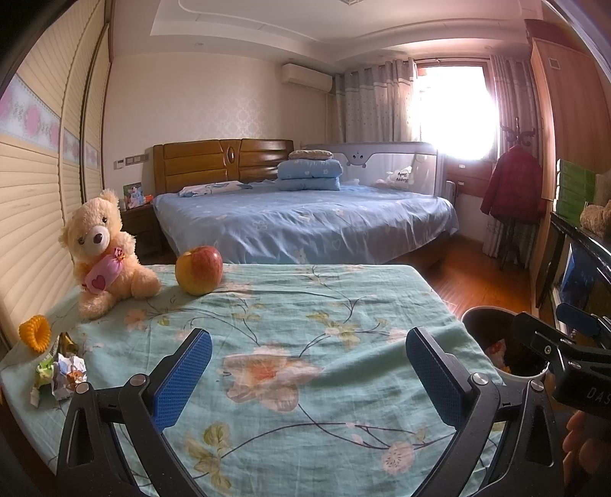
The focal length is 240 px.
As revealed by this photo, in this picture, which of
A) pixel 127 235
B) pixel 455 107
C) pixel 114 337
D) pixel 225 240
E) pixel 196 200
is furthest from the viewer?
pixel 455 107

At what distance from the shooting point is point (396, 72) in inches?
79.70

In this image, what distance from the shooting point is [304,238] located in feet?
2.18

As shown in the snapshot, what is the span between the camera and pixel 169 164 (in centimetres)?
187.6

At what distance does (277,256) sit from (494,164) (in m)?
2.46

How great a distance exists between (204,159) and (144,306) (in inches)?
88.30

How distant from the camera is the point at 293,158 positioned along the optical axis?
5.896ft

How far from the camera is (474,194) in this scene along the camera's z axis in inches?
78.16

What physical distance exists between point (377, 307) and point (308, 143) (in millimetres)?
3116

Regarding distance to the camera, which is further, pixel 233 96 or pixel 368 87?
pixel 368 87

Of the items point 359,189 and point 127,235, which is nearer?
point 127,235

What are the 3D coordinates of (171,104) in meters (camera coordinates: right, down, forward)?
(-1.414, -1.619, 1.696)

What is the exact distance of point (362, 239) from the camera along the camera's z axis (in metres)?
0.82

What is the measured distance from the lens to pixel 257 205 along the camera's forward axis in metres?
1.07

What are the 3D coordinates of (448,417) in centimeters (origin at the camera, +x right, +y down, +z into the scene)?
(5.0, 5.6, 6.0)

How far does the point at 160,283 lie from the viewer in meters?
0.39

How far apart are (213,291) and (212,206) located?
767 millimetres

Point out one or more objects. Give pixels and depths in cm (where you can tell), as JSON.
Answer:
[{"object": "apple", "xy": [199, 270], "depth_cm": 36.3}, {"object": "yellow coil", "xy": [35, 332]}, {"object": "teddy", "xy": [105, 254]}]
